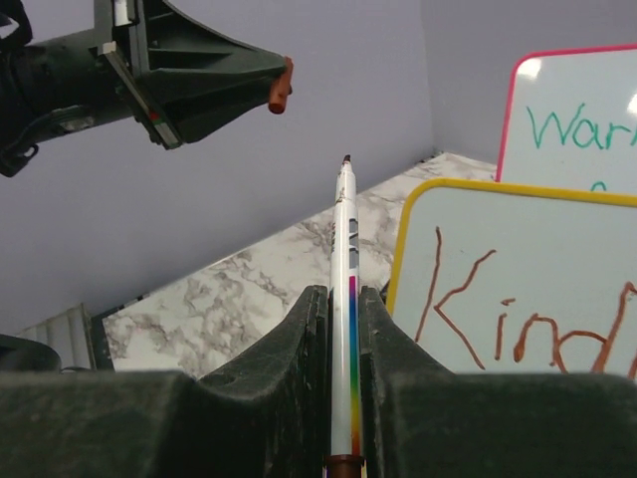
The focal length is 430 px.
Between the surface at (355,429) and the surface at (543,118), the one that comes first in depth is the surface at (355,429).
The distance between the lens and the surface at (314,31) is 718 mm.
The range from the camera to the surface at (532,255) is 233 mm.
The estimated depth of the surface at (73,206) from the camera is 648 mm.
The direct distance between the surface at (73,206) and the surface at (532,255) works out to 628 mm.
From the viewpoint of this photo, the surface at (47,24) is 555 mm away.
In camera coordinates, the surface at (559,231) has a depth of 225 mm.
